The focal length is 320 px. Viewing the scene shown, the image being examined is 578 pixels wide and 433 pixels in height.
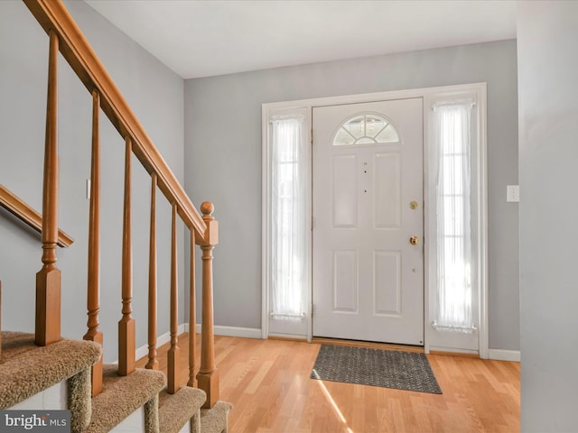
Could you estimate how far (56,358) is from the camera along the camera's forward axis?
0.74 meters

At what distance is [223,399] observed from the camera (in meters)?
2.02

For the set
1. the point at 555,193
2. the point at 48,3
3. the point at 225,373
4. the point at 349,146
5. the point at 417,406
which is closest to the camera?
the point at 48,3

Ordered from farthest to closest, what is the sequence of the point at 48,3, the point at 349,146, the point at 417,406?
the point at 349,146 → the point at 417,406 → the point at 48,3

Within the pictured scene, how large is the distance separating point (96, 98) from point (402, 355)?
270 cm

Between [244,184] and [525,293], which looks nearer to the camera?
[525,293]

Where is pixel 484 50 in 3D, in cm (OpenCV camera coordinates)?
(162, -138, 263)

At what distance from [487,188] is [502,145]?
37cm

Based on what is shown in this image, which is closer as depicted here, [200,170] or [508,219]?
[508,219]

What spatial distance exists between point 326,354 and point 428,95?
236 cm

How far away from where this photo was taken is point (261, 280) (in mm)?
3080

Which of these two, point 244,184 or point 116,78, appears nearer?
point 116,78

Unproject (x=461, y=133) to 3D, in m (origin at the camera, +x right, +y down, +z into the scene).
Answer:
(1.44, -0.70, 2.66)

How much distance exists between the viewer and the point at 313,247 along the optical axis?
298cm

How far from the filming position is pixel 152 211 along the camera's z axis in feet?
4.05

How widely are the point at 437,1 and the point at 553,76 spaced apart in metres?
1.51

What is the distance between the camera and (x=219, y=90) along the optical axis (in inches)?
126

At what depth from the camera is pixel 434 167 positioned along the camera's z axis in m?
2.70

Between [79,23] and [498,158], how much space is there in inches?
126

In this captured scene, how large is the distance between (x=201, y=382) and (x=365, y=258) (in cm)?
177

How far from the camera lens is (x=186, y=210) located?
4.66 feet

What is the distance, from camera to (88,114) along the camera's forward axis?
2.12 metres

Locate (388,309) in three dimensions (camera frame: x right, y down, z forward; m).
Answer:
(0.88, 0.82, 2.80)
